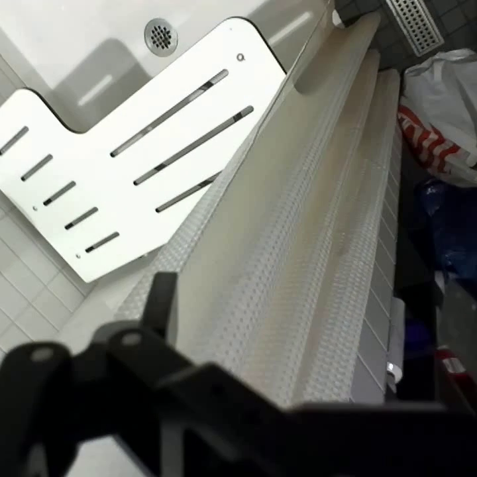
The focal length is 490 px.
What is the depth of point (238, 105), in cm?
109.0
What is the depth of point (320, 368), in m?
0.54
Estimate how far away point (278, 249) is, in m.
0.52
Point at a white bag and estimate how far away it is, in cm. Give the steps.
Pixel: (465, 116)
Endpoints: (463, 186), (475, 53)
Span in pixels = sqrt((475 - 463)**2 + (186 - 53)**2) = 134 px
Real span ~ 37.0 cm
Depth = focal length * real span / span in pixels = 490 * 37.0 / 134 = 135.3 cm
